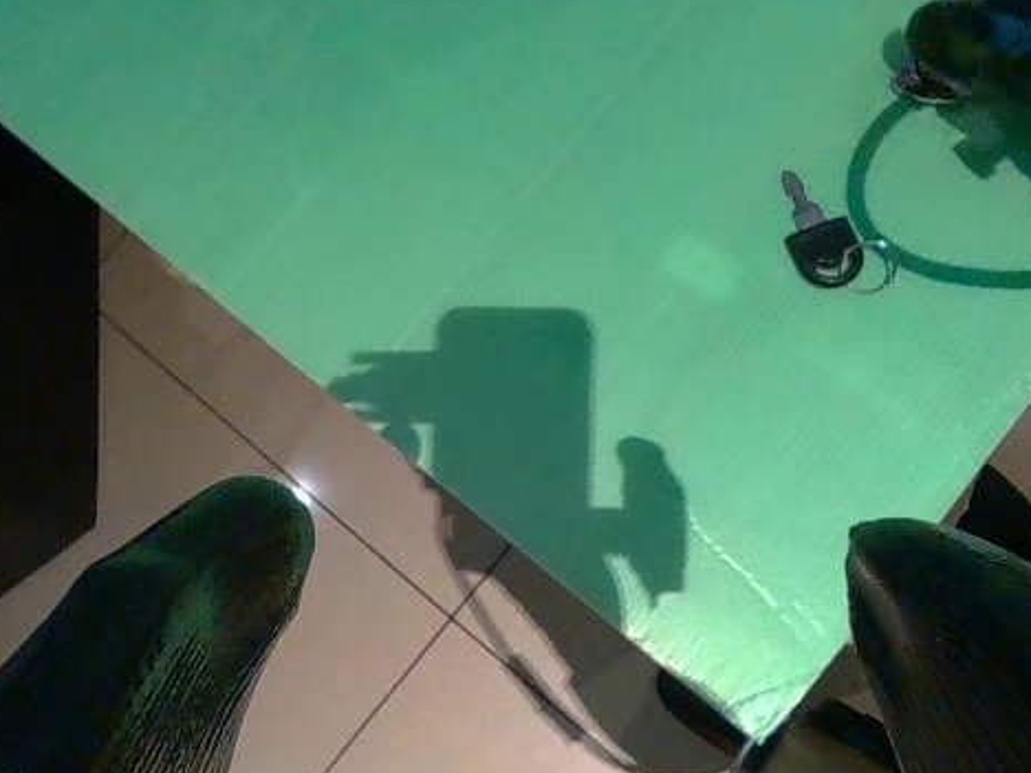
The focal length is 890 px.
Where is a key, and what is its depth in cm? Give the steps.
Position in the image: (827, 254)
Edge pixels: (788, 172), (844, 285)
Size in the image = √((844 - 788)² + (285 - 172)²) = 126 px
Actual size ≈ 4.0 cm
Distance = focal length × actual size / size in the image = 890 × 4.0 / 126 = 28.3 cm
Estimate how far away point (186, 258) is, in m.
0.295
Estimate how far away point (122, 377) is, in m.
0.885
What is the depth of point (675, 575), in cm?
26.2
